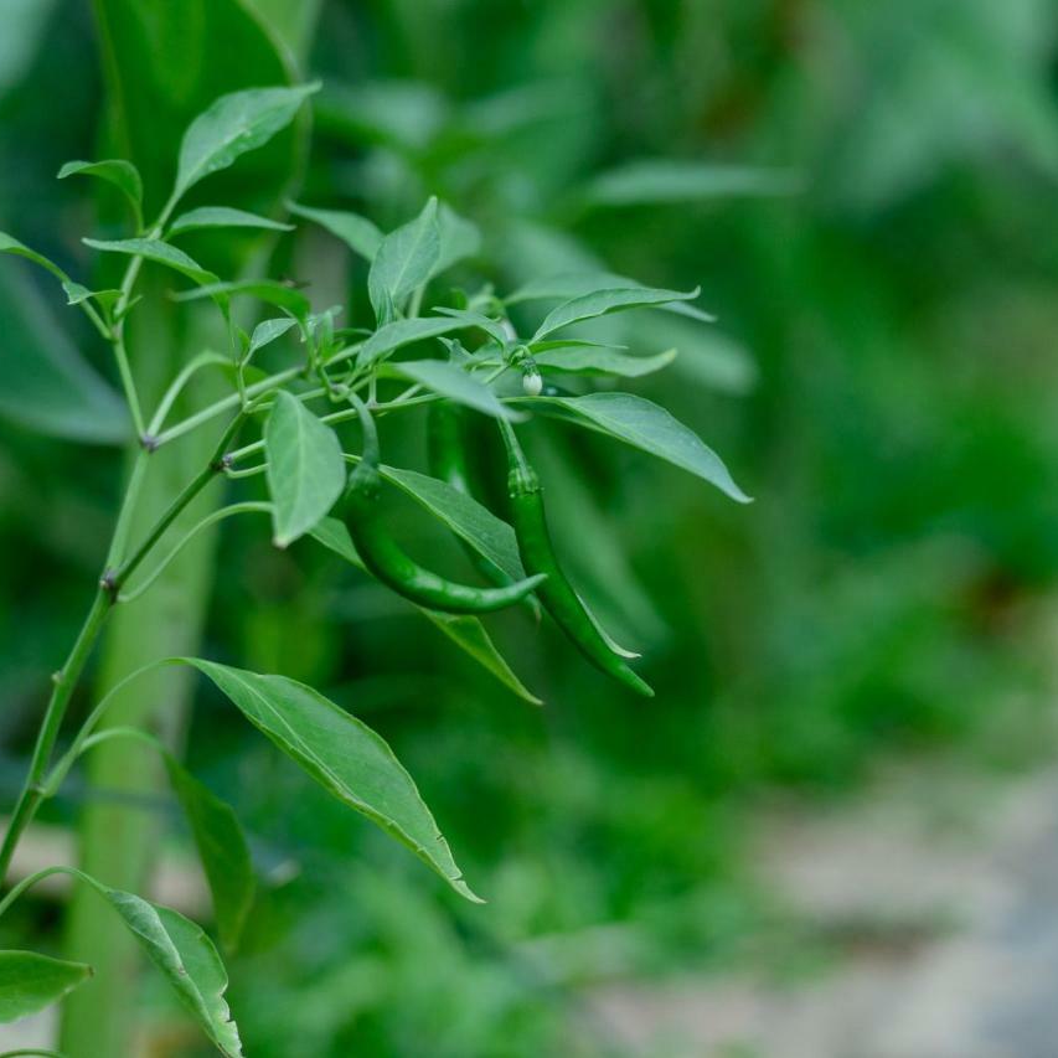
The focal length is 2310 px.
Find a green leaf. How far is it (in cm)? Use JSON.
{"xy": [339, 759], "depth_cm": 54.2}
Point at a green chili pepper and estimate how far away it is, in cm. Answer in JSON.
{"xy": [555, 572], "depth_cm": 52.0}
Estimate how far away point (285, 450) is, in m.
0.479
